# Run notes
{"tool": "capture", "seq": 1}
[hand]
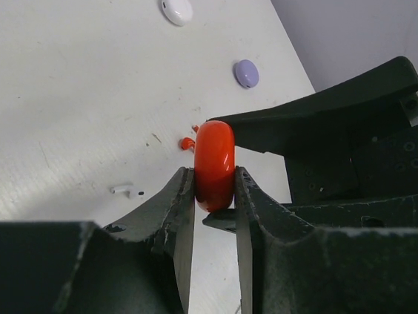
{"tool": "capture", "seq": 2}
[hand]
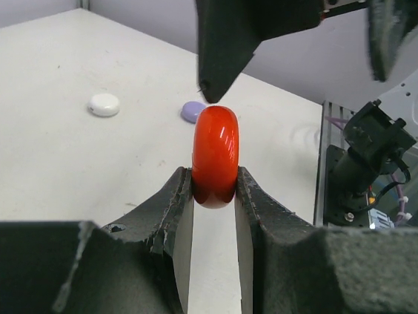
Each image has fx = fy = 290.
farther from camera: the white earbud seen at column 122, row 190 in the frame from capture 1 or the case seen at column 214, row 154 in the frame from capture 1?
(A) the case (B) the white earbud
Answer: (B) the white earbud
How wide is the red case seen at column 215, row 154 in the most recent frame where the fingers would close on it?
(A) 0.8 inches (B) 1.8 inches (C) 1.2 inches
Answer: (A) 0.8 inches
